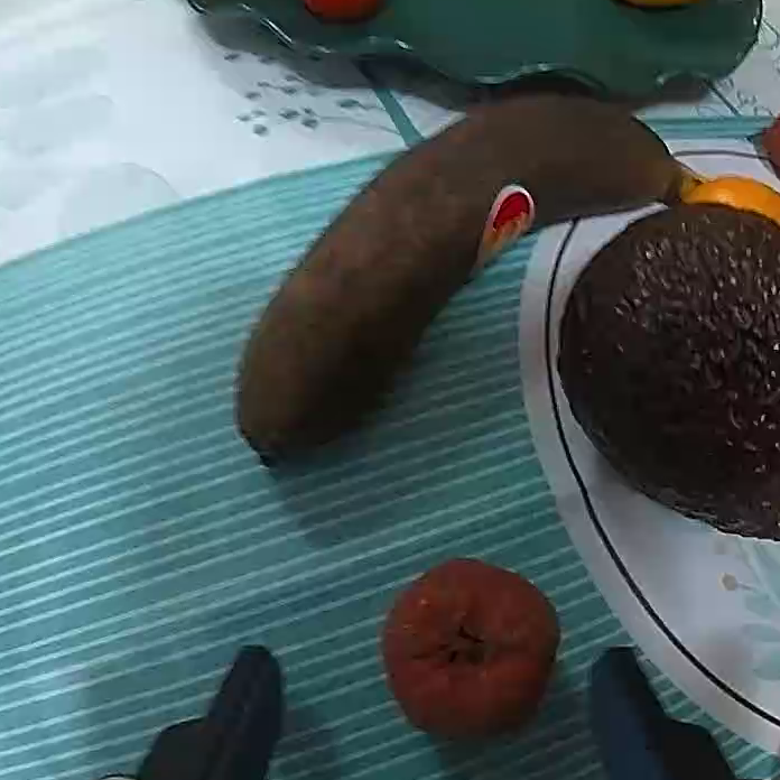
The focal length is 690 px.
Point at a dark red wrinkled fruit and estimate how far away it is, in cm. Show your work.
Location: (469, 644)
Opposite edges: (442, 737), (494, 566)
Apparent size = sqrt((494 - 442)^2 + (737 - 566)^2) = 179 px
True size ≈ 3.0 cm
Depth = focal length * true size / apparent size = 690 * 3.0 / 179 = 11.6 cm
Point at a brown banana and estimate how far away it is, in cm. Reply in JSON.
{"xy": [417, 266], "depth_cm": 13.6}
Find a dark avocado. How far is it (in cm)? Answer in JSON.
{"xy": [713, 374], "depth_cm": 10.6}
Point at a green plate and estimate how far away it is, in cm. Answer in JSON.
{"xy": [475, 9], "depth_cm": 20.8}
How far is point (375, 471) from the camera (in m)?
0.15
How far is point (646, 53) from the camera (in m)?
0.20
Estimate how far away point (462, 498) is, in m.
0.15
